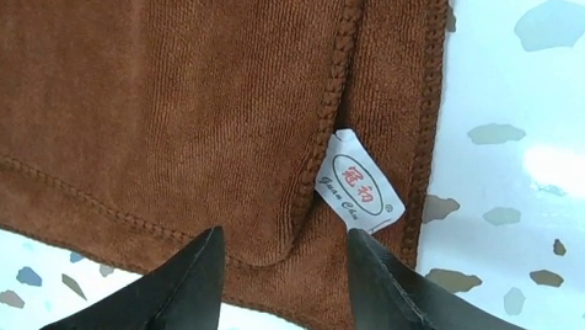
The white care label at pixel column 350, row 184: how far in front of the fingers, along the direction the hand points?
2.6 cm
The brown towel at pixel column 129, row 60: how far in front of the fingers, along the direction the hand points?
7.0 cm
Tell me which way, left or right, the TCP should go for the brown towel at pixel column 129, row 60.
Left
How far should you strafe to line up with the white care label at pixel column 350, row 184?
2.3 cm to the right
